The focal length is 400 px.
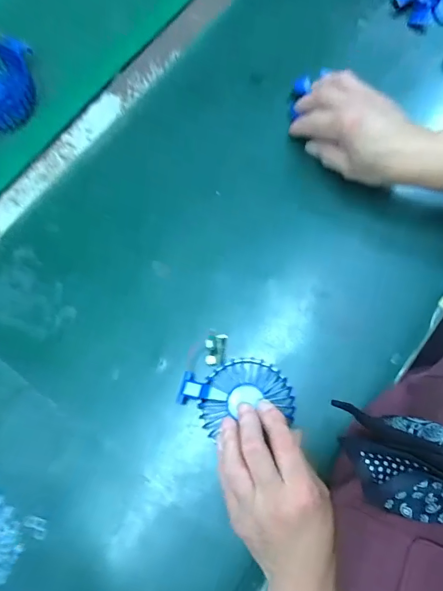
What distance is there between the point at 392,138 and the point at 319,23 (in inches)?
8.57

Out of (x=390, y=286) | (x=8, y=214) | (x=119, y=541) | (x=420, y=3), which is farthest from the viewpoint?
(x=420, y=3)

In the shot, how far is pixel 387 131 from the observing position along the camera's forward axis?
1.243 feet

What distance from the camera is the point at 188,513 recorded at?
1.076 feet

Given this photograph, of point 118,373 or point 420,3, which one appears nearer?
point 118,373

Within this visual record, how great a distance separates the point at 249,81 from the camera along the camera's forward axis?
0.484 m

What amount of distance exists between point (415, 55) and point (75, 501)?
59.7cm

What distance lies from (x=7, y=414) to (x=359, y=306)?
0.351m

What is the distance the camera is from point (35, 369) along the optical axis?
0.384 meters

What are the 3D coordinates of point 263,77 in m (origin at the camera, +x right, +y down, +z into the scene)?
(0.050, -0.238, 0.487)

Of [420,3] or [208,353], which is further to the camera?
[420,3]

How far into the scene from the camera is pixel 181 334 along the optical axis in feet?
1.276

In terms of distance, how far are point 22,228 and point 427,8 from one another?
1.707 feet

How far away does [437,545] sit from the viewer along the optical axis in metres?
0.182

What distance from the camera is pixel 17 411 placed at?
37.1 cm

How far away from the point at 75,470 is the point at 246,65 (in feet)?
1.509

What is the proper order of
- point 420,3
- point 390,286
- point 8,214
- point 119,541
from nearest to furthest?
point 119,541, point 390,286, point 8,214, point 420,3

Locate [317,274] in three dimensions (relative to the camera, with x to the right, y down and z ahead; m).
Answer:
(0.097, -0.018, 0.400)

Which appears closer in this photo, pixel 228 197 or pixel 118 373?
pixel 118 373

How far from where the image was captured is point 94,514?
1.094 feet

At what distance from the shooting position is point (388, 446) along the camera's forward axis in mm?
238

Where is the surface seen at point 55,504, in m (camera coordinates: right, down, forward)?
(-0.147, 0.187, 0.338)

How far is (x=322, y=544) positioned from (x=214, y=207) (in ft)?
1.090
